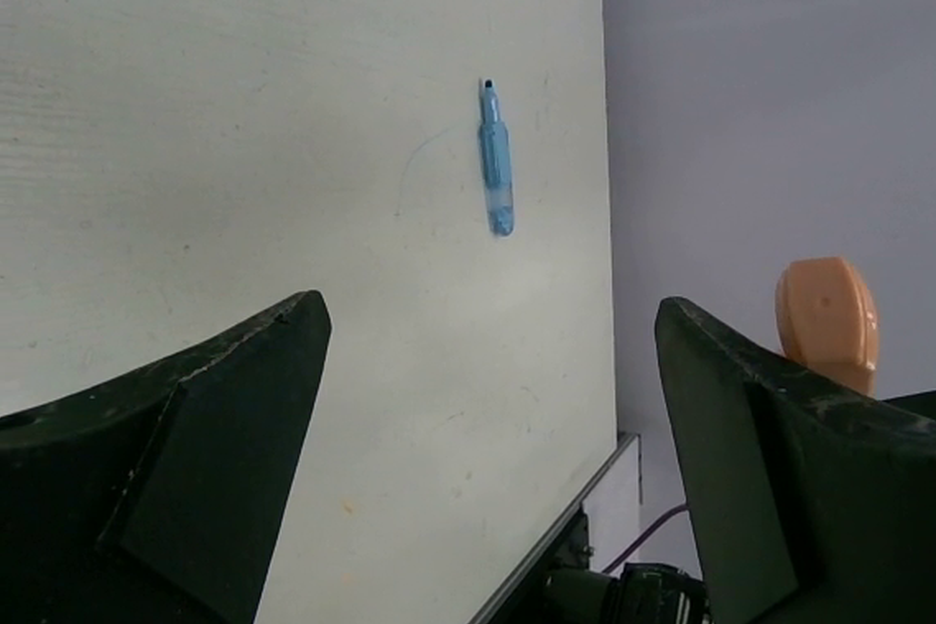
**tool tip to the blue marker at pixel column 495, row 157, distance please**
33.4 cm

